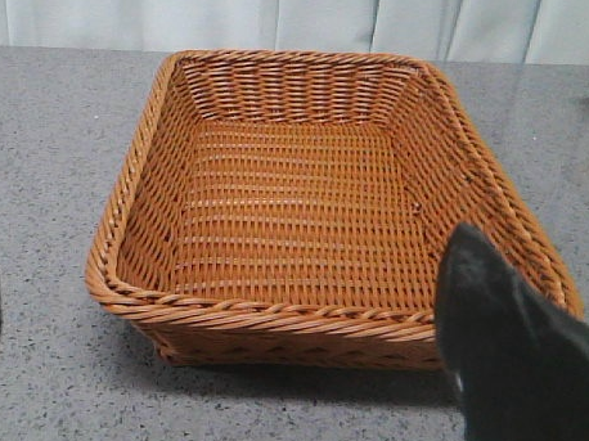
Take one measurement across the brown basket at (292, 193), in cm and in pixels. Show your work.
Actual size ≈ 24.4 cm
Opposite edges: (107, 204), (531, 213)
Size in pixels = √((531 − 107)² + (213 − 204)²) = 424 px
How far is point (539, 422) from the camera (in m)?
0.077
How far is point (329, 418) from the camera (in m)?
0.318
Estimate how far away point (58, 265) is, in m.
0.414
